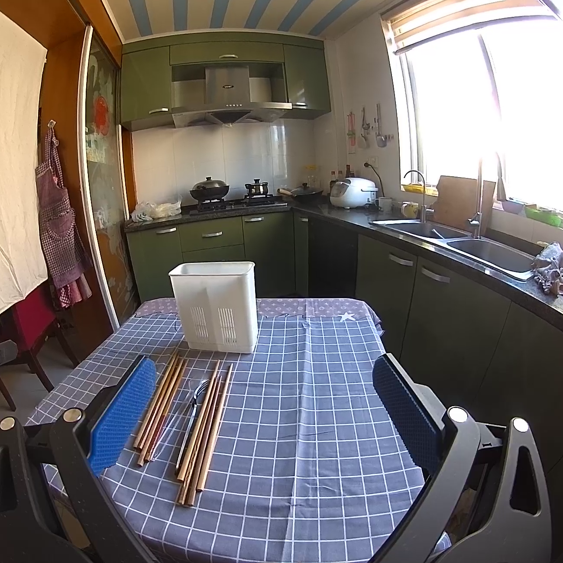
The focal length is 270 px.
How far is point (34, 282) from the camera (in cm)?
97.0
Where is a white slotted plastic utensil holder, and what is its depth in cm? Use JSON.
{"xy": [216, 305], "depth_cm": 44.7}
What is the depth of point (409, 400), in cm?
7.5
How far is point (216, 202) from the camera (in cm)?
215.0
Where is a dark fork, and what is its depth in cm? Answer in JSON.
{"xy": [192, 420], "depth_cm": 33.1}
